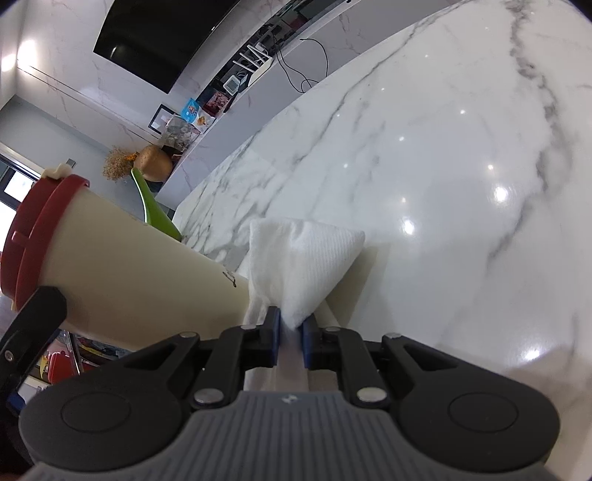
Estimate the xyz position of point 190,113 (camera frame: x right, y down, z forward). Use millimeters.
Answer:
(-660, -887, 1566)

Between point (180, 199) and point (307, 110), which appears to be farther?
point (180, 199)

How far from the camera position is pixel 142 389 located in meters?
0.054

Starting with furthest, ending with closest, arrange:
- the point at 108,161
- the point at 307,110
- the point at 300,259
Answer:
the point at 108,161, the point at 307,110, the point at 300,259

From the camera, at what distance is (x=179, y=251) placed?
12.7cm

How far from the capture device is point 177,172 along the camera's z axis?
75.99 inches

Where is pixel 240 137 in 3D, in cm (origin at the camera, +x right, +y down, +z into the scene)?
(-30.8, -67.5, 156.1)

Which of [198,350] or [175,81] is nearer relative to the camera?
[198,350]

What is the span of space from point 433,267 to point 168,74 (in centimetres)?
180.9

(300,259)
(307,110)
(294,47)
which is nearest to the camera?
(300,259)

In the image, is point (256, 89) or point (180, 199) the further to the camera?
point (180, 199)

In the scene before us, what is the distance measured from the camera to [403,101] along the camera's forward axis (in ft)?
0.664

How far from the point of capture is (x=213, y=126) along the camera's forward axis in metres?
1.507

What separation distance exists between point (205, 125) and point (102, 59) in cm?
98.1

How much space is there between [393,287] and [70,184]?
172 millimetres

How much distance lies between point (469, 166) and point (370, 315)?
0.351 ft

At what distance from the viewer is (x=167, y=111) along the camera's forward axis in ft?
5.513

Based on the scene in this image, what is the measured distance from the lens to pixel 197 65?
1.360 metres

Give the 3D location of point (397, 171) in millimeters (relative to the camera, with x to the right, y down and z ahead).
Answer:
(74, -55, 179)

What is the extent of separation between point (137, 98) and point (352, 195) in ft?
6.853

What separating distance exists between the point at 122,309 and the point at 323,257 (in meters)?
0.096

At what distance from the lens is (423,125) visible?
0.175 m

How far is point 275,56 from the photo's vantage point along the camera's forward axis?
118.4 centimetres
